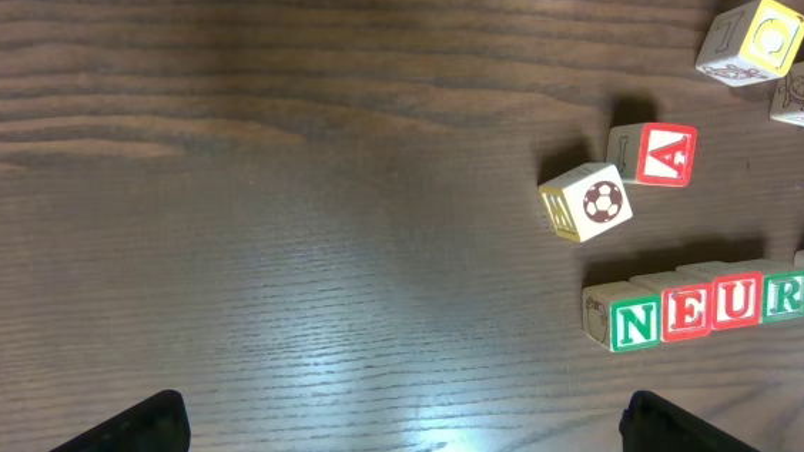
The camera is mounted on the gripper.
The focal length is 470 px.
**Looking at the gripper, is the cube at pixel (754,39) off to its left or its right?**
right

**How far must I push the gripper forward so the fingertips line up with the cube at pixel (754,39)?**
18.0 centimetres

